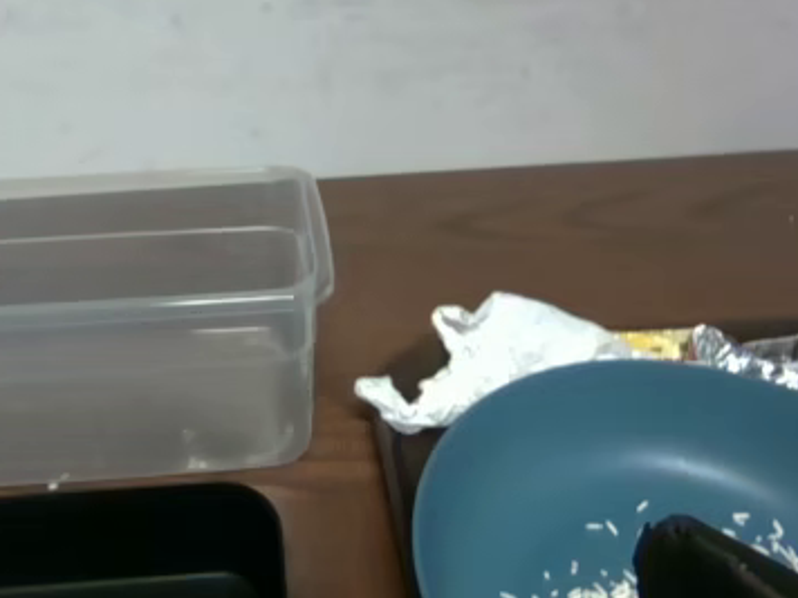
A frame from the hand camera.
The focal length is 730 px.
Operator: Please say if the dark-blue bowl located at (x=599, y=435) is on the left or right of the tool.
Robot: Right
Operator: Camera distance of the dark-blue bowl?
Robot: 12.2 in
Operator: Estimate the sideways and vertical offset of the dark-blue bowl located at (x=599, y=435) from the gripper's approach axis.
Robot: Right 5.1 in, then down 4.6 in
